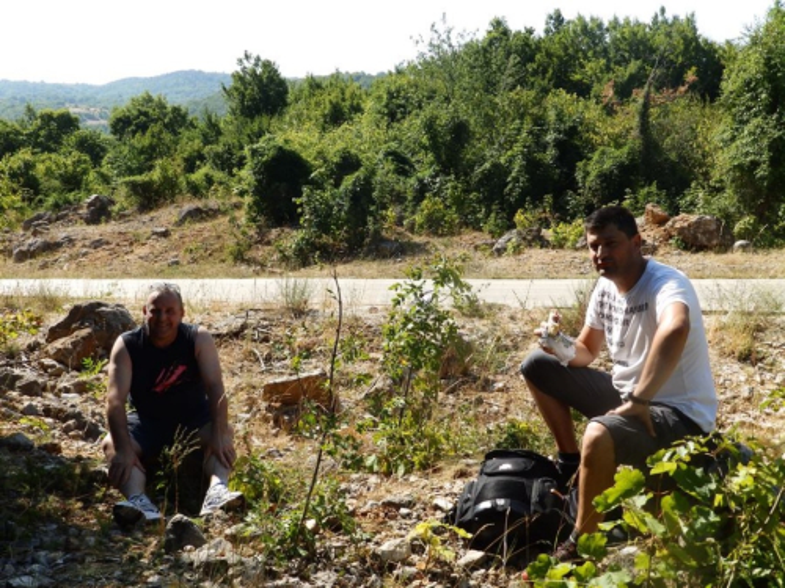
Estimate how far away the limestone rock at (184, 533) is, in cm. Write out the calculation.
Endpoints: (164, 540), (205, 540)
Real span ≈ 17.7 cm
Apparent span = 205 - 164 = 41 px
Focal length ≈ 860 px
Distance = focal length · real span / apparent span = 860 · 17.7 / 41 = 371.3 cm
